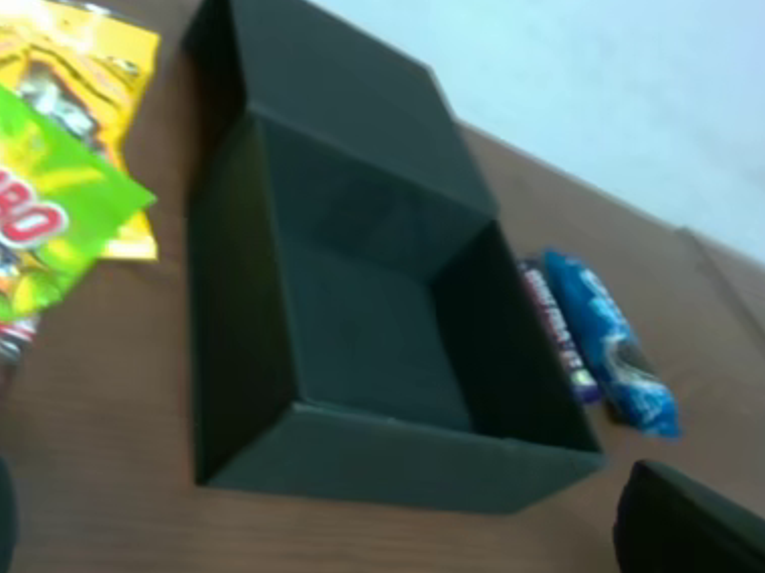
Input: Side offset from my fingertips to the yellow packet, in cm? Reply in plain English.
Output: It's 12.5 cm to the left.
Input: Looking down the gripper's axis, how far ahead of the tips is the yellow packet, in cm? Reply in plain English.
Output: Roughly 27.6 cm.
